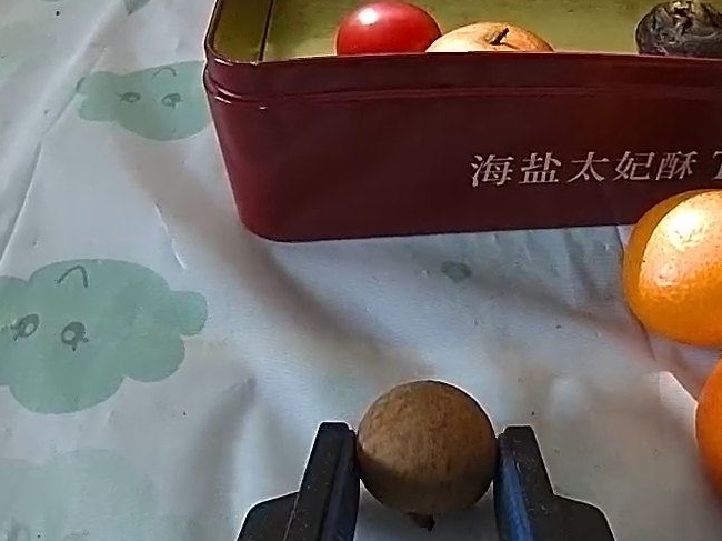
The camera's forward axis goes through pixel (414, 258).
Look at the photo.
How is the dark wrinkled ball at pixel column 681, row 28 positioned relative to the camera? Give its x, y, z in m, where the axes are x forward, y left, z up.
(0.200, -0.083, 0.077)
